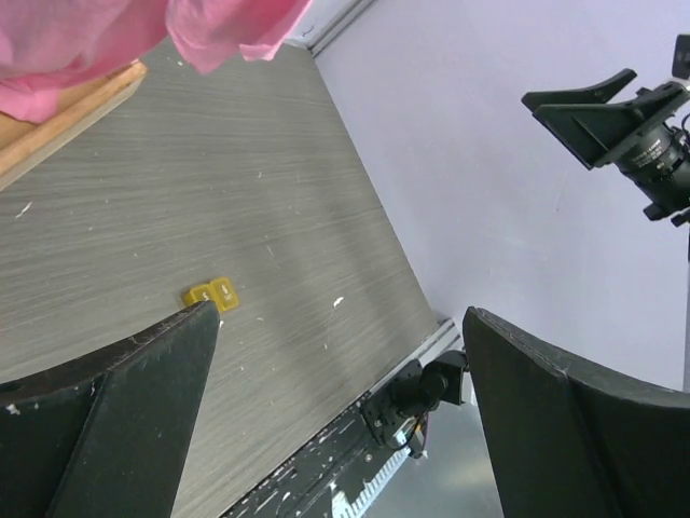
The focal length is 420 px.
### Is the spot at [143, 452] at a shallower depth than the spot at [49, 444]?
no

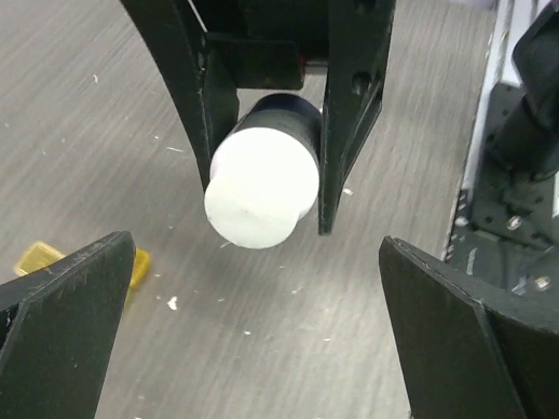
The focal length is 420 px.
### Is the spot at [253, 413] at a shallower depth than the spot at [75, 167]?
yes

